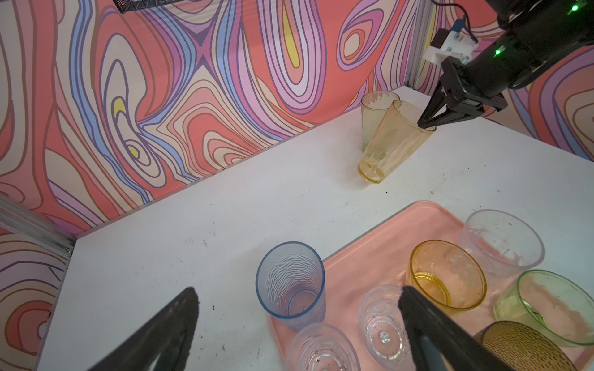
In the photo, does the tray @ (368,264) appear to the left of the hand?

no

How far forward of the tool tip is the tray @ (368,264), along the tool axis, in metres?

0.21 metres

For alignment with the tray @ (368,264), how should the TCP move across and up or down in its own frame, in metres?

0.13 metres right; 0.20 metres down

